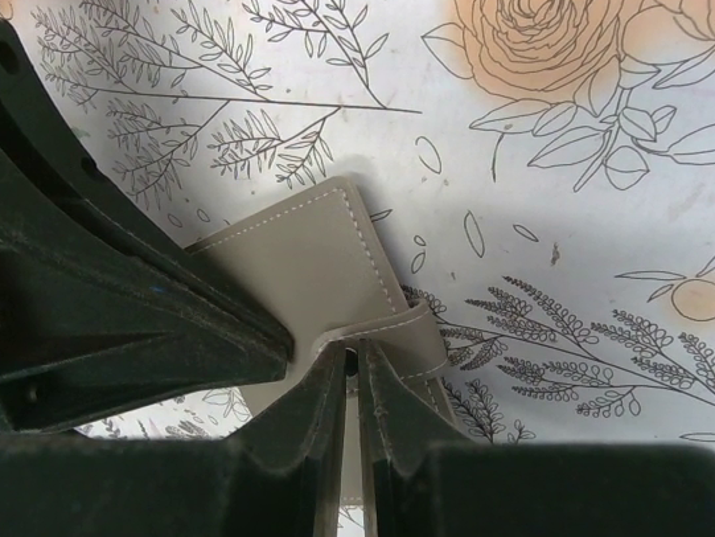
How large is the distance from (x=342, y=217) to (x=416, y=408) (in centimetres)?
6.8

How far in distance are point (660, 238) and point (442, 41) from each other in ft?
0.23

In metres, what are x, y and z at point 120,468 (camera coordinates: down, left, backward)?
(0.013, 0.015, -0.032)

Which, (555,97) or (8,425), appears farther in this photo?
(8,425)

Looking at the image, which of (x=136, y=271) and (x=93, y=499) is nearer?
(x=93, y=499)

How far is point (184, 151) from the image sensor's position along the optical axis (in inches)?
7.14

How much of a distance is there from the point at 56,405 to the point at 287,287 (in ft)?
0.25

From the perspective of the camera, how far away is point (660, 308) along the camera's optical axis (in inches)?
4.96

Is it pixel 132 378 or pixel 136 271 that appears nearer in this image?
pixel 136 271

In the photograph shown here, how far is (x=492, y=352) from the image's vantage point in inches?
6.01

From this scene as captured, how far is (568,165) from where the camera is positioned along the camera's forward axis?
0.12 m

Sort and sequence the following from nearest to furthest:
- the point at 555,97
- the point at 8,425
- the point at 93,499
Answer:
the point at 93,499
the point at 555,97
the point at 8,425

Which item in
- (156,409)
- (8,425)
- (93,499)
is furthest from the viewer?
(156,409)

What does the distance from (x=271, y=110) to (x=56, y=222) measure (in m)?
0.07

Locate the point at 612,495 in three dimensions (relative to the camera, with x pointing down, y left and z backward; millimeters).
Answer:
(14, -16, -31)

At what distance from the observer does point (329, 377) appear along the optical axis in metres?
0.11

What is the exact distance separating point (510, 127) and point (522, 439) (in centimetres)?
9.4

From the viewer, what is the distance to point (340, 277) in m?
0.15

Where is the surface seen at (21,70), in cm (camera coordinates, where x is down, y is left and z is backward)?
(-5.0, 8.4, -13.0)

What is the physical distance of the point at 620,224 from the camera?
12.4 cm

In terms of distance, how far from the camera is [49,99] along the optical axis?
0.455ft

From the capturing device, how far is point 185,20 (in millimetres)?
162
